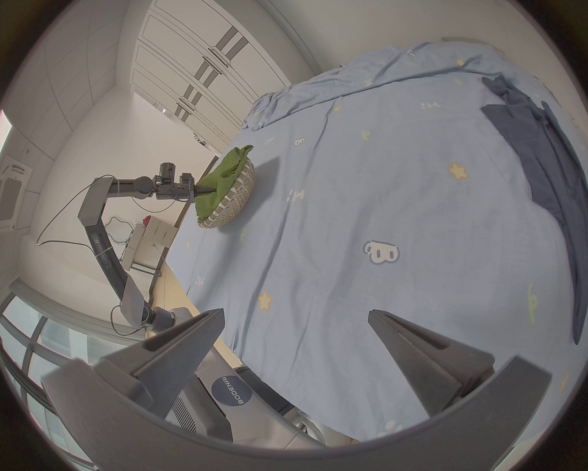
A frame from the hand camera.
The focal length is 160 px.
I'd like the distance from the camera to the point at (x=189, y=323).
Estimated at 6.3 cm.

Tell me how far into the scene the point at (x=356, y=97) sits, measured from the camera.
Somewhere near 43.0 cm.

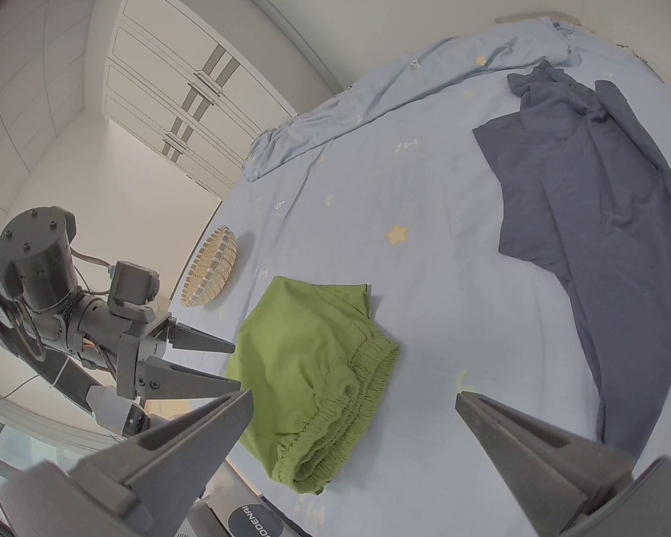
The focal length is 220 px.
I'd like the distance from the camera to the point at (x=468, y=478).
Estimated at 12.8 cm.

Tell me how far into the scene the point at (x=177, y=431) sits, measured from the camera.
Somewhere near 4.7 cm.

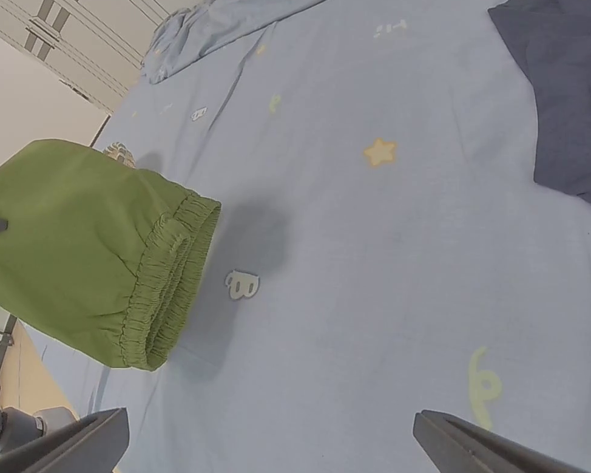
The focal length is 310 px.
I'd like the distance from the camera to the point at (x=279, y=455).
Estimated at 22.2 cm.

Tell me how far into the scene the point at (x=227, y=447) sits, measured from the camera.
Somewhere near 24.8 cm.

